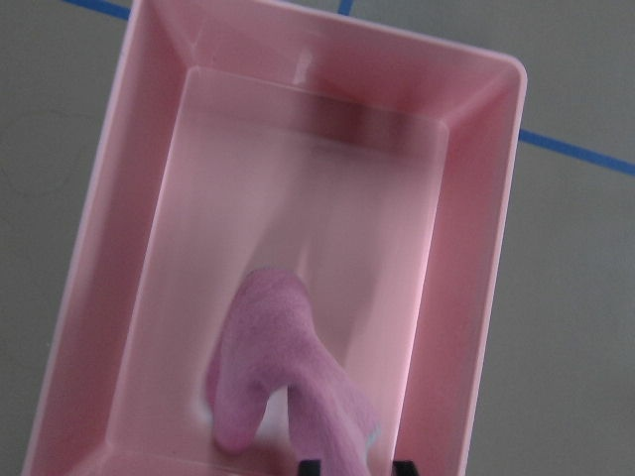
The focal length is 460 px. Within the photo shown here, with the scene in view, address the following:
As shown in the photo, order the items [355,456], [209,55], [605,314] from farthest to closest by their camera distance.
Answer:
1. [605,314]
2. [209,55]
3. [355,456]

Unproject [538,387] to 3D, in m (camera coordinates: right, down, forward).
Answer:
(0.183, 0.126, 0.383)

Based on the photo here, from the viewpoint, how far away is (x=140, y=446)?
1.150 ft

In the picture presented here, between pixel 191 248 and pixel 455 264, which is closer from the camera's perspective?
pixel 455 264

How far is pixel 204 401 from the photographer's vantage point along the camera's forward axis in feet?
1.171

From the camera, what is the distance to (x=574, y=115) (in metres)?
0.400

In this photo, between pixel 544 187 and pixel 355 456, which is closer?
pixel 355 456

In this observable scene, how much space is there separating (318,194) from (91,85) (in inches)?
7.96

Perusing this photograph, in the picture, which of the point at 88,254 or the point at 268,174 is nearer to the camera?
the point at 88,254

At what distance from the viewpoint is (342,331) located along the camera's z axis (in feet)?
1.212

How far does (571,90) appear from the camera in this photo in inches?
15.81

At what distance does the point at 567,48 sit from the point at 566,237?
6.61 inches

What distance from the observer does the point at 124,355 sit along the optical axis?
0.355 meters

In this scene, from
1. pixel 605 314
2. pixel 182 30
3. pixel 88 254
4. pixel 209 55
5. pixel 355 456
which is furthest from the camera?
pixel 605 314

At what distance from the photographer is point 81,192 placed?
36.2 cm

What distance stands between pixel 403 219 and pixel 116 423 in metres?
0.276

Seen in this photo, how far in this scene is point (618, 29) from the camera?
409 millimetres

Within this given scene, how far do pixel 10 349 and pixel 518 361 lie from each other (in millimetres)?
405

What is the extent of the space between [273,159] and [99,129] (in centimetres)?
14.0

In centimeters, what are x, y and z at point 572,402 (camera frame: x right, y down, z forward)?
(21.4, 13.9, 38.4)

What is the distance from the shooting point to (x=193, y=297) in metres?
0.362

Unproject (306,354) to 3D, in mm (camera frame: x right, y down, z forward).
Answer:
(-7, 66, 256)

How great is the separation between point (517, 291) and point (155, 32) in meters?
0.339
